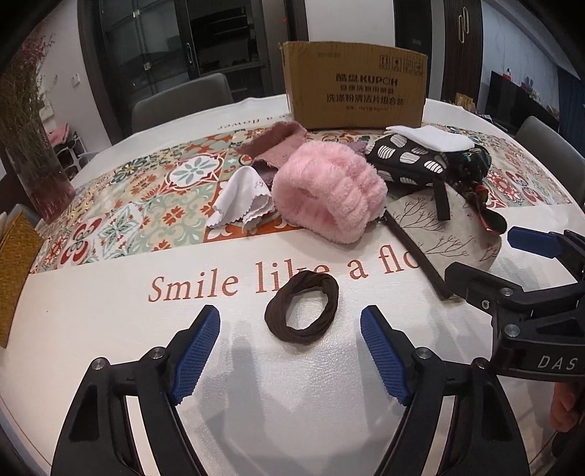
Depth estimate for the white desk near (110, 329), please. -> Around 14 centimeters
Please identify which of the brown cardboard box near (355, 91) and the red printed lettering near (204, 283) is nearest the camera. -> The red printed lettering
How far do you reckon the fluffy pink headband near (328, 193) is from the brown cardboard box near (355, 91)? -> Around 26 centimeters
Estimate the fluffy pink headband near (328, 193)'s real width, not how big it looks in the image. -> Around 7 centimeters
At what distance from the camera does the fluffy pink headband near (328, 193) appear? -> Around 14 centimeters
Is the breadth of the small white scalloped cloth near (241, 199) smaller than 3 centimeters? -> No
